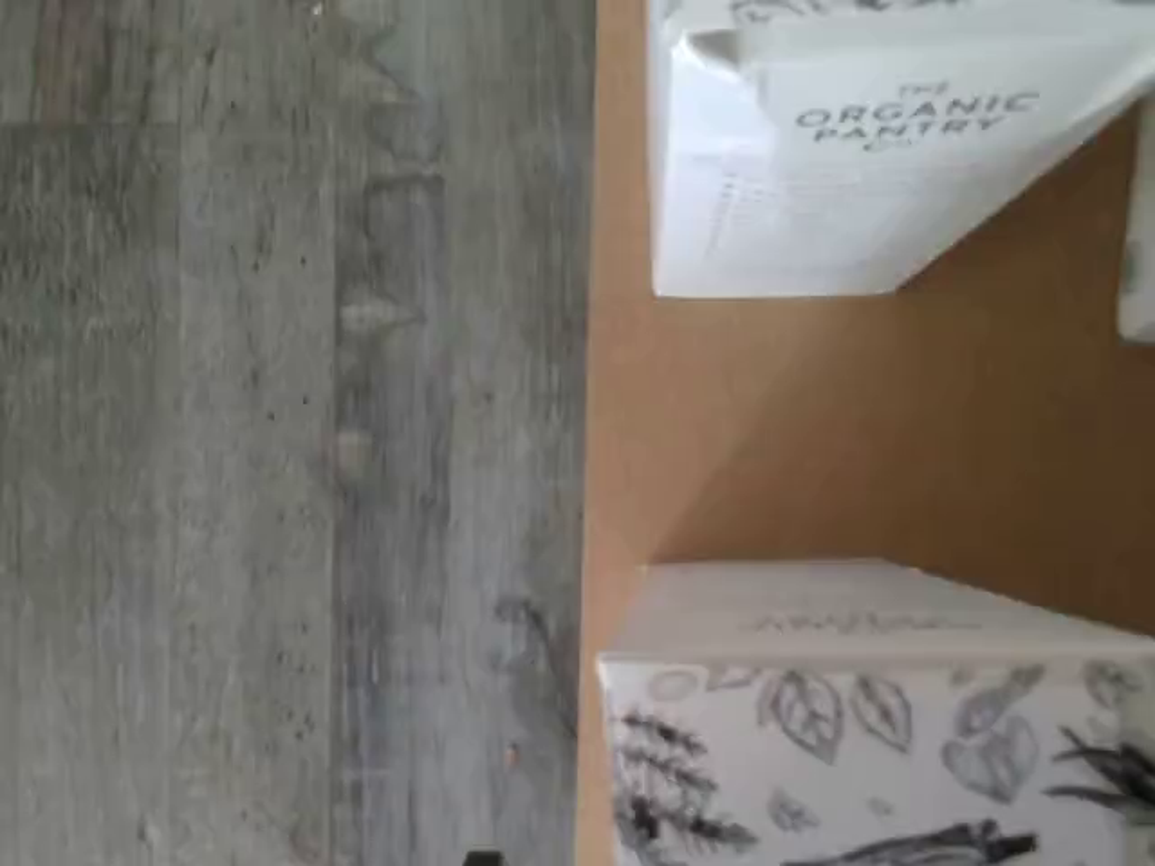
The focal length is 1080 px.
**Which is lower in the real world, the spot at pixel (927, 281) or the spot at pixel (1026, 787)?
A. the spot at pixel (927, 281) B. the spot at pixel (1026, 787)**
A. the spot at pixel (927, 281)

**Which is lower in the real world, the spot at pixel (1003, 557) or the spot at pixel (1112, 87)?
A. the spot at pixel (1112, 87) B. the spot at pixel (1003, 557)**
B. the spot at pixel (1003, 557)

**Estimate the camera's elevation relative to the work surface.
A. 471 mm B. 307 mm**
B. 307 mm

